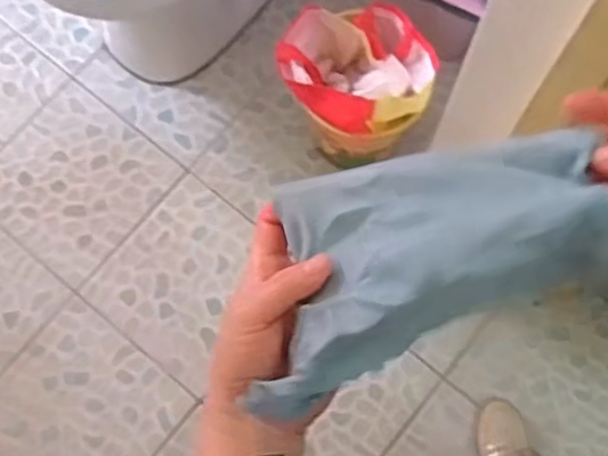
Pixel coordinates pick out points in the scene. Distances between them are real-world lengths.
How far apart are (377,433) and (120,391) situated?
0.449 metres

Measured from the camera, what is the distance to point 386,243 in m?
0.394

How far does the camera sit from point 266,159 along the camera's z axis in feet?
4.820

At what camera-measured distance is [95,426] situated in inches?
53.15

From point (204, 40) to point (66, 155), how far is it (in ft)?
1.136

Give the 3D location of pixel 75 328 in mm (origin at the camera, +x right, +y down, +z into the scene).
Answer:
(-411, 182, 1401)

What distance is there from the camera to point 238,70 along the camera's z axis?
1.540 m

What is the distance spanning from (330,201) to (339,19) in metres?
0.879

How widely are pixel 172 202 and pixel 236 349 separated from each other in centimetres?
107.9

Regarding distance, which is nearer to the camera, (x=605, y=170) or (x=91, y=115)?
(x=605, y=170)

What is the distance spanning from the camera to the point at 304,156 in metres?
1.430

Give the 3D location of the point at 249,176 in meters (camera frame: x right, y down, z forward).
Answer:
(-0.103, -0.098, 1.464)

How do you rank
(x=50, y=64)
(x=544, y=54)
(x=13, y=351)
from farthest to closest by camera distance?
1. (x=50, y=64)
2. (x=13, y=351)
3. (x=544, y=54)

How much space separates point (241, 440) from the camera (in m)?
0.393

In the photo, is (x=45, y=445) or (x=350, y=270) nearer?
(x=350, y=270)

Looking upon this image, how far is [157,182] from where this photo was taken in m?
1.464

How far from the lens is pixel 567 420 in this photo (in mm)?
1324

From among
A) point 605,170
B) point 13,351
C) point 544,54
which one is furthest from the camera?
point 13,351

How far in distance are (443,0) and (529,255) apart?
997mm

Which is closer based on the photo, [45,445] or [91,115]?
[45,445]

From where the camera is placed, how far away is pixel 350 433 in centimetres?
132.7

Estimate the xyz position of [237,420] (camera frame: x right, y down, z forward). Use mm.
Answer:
(-34, 99, 397)

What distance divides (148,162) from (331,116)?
43.8 centimetres
